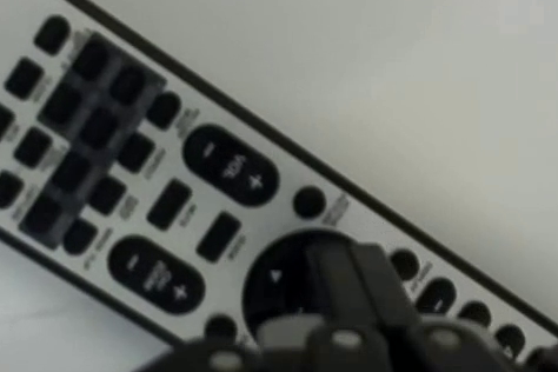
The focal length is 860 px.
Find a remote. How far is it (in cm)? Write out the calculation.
Pixel: (30, 113)
Endpoints: (132, 319), (265, 124)
Apparent size = sqrt((265 - 132)^2 + (319 - 124)^2) = 236 px
Real size ≈ 4.9 cm
Depth = focal length * real size / apparent size = 860 * 4.9 / 236 = 17.9 cm
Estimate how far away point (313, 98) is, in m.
0.198
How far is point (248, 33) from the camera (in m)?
0.194
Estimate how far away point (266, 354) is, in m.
0.134
